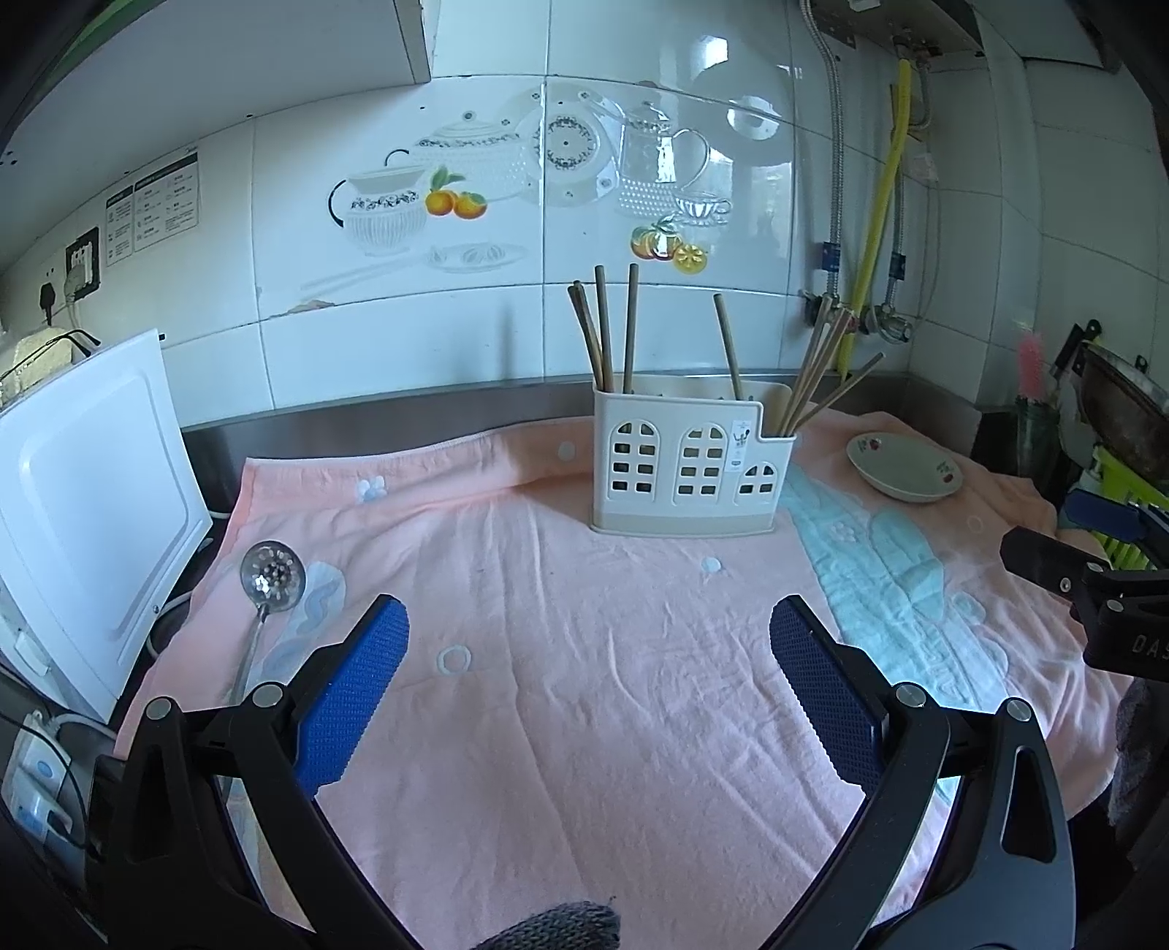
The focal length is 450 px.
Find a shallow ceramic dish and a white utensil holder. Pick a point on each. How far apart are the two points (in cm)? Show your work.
Shallow ceramic dish: pixel (911, 470), depth: about 53.3 cm
White utensil holder: pixel (684, 463), depth: about 39.9 cm
Difference in the image plane: about 38.3 cm
Depth difference = 53.3 - 39.9 = 13.4 cm
Total distance = sqrt(difference in the image plane^2 + depth difference^2) = sqrt(38.3^2 + 13.4^2) = 40.6 cm
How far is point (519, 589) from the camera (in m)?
0.363
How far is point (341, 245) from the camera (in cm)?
37.6
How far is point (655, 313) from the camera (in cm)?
50.7
